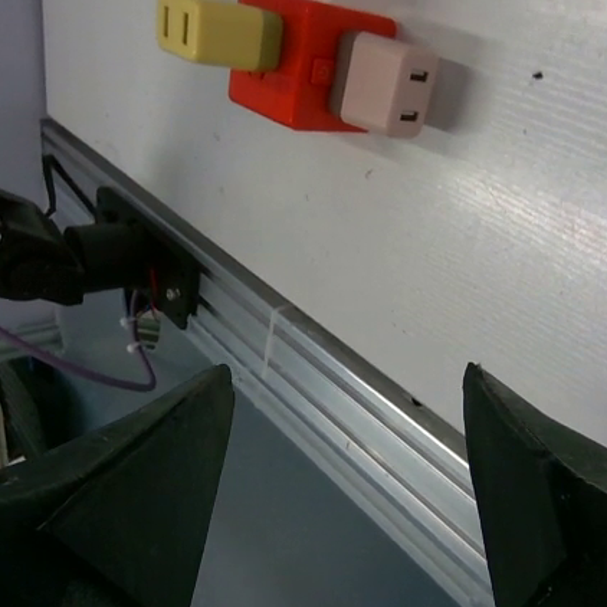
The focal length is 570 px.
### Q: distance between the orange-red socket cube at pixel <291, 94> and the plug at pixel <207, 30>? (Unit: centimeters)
4.6 cm

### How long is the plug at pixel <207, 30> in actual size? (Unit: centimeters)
5.7 cm

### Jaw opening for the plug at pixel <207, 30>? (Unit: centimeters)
2.7 cm

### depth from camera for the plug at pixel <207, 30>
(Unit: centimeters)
23.9 cm

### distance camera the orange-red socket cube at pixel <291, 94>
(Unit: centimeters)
26.8 cm

